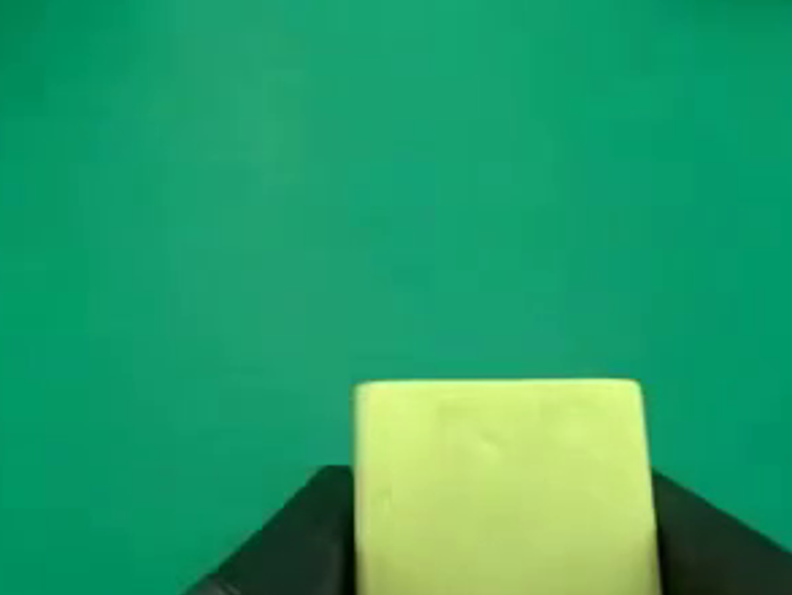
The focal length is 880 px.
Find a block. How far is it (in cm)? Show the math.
Position in the image: (509, 577)
Endpoints: (355, 539), (655, 535)
Size in pixels = √((655 - 355)² + (539 - 535)²) = 300 px
Physical size ≈ 3.0 cm
Distance = focal length · physical size / size in pixels = 880 · 3.0 / 300 = 8.8 cm
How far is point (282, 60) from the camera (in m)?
0.197
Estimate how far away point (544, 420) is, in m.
0.088
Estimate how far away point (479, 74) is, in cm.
19.7
